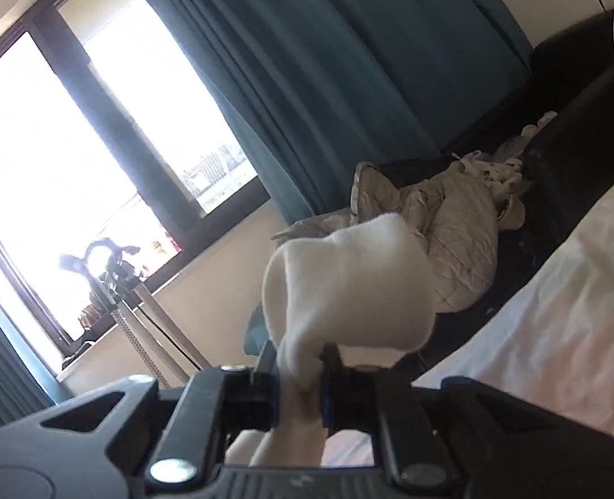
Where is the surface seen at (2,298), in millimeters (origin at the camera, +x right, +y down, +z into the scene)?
(-1267, 206, 1438)

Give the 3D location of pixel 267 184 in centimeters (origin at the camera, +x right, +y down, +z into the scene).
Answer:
(-12.6, -21.2, 137.0)

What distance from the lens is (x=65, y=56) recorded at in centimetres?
144.0

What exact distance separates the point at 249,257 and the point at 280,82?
1.998ft

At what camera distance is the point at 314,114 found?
1365mm

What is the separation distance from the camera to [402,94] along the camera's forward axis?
4.553 ft

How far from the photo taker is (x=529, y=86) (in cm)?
141.0

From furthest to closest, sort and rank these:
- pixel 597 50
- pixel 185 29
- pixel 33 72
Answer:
pixel 33 72
pixel 185 29
pixel 597 50

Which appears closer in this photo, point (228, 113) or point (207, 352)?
point (228, 113)

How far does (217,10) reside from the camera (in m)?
1.29

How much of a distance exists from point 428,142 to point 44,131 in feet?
5.09

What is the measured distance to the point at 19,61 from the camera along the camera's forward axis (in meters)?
1.45

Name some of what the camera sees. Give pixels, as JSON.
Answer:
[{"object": "dark sofa", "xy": [588, 70]}]

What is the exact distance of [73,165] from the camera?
156.6cm

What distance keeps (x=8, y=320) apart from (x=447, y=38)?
2.03 meters

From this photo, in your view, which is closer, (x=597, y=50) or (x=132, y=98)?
(x=597, y=50)

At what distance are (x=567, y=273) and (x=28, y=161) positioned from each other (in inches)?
75.80

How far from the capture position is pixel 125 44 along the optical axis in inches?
58.44
